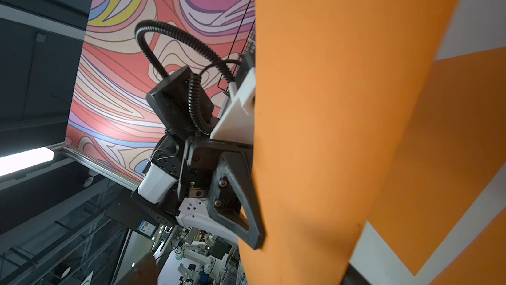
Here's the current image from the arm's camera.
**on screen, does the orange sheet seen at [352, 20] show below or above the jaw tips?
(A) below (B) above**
(B)

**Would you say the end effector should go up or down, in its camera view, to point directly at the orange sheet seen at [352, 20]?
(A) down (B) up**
(B)

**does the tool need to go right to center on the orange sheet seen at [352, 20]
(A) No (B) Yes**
(B)

